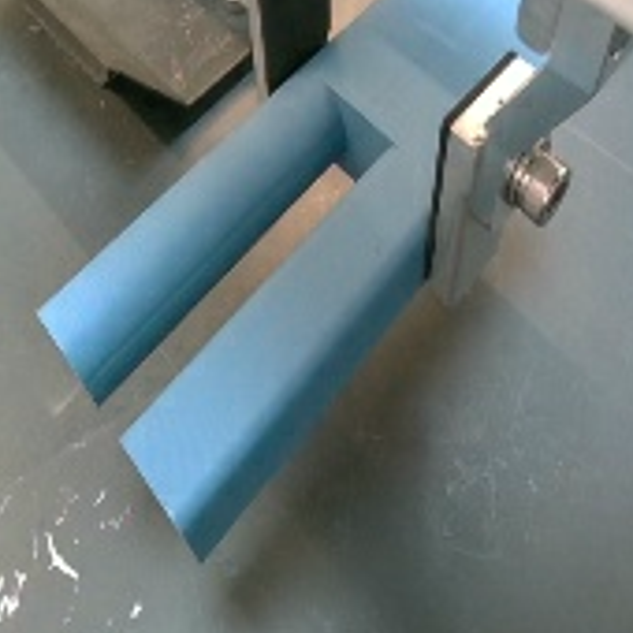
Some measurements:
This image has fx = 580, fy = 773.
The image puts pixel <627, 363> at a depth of 7 inches.
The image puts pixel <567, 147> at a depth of 9 inches.
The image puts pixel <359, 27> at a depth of 6 inches.
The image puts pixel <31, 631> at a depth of 6 inches.
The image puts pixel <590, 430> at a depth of 7 inches.
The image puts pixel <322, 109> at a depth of 6 inches.
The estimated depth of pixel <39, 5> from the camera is 8 inches.
